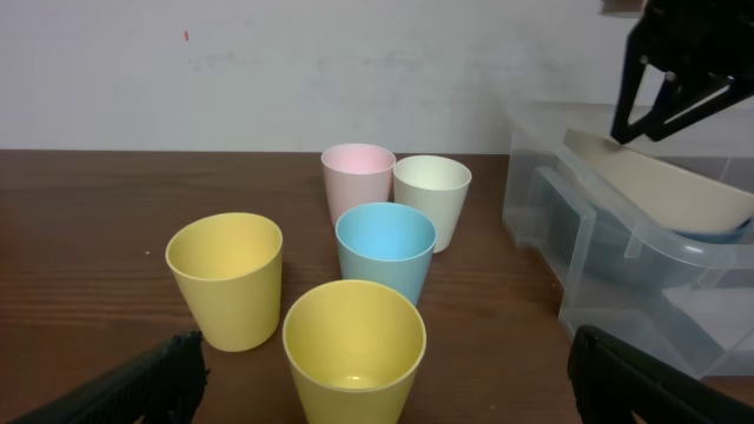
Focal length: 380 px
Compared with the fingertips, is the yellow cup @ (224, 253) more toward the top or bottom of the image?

Top.

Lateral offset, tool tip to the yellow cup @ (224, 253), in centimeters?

Left by 11.9 centimeters.

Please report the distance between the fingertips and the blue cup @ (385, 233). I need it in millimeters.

Approximately 228 millimeters.

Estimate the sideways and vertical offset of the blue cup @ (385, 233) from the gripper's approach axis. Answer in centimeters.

Right by 0.5 centimeters / down by 8.5 centimeters.

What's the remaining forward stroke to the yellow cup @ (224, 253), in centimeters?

Approximately 17.8 centimeters.

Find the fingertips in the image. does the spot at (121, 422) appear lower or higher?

Lower.

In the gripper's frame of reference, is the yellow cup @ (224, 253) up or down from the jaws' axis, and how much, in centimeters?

Down by 8.5 centimeters.

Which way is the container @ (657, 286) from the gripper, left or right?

Right.

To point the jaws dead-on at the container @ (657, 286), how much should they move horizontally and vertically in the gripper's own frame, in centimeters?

Right by 17.7 centimeters / down by 7.6 centimeters.

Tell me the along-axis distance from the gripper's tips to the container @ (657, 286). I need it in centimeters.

Approximately 12.6 centimeters.

